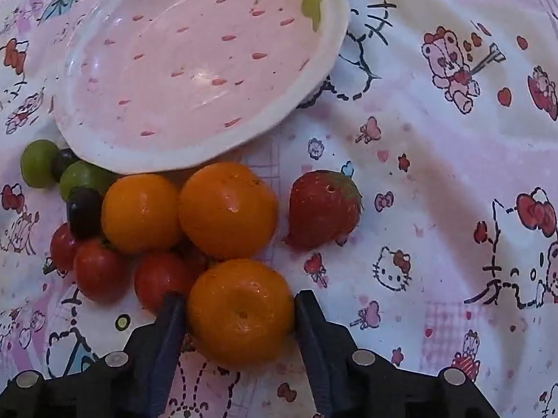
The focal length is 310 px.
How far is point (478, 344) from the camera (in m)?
0.095
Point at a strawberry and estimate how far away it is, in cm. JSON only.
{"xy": [324, 200], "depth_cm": 11.7}
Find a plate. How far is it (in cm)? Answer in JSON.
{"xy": [208, 43], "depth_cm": 18.1}
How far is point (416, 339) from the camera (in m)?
0.107
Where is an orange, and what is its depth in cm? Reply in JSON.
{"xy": [228, 209], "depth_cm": 12.3}
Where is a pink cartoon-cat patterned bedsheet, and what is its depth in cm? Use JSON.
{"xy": [488, 103], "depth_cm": 11.4}
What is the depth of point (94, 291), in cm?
14.3
